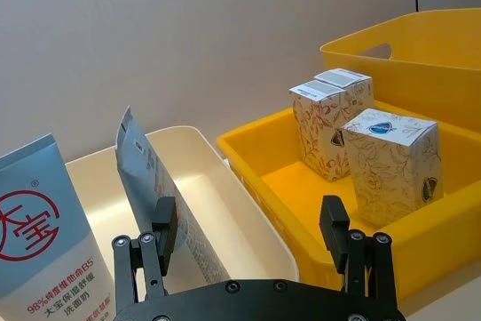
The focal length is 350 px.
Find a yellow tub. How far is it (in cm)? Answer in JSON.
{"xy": [452, 69], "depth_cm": 29.5}
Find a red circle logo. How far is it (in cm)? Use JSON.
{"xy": [18, 220], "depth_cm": 19.3}
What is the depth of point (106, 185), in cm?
45.3
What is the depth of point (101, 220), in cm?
44.5
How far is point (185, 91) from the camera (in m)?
0.47
